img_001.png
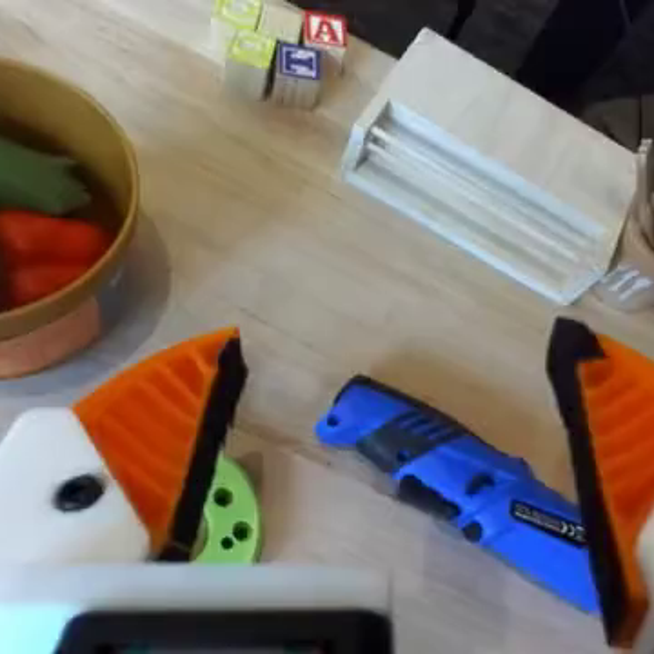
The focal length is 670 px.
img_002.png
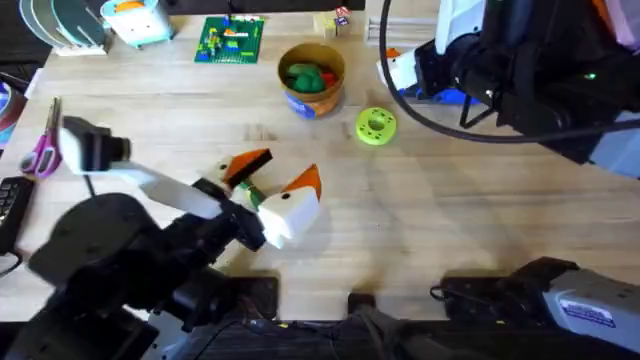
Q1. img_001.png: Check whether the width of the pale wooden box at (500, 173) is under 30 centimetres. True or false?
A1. true

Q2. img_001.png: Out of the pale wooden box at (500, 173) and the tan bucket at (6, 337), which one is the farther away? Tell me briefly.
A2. Farther: the pale wooden box

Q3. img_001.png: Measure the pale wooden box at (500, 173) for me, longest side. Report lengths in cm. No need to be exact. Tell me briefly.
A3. I'd put the pale wooden box at (500, 173) at 18 centimetres.

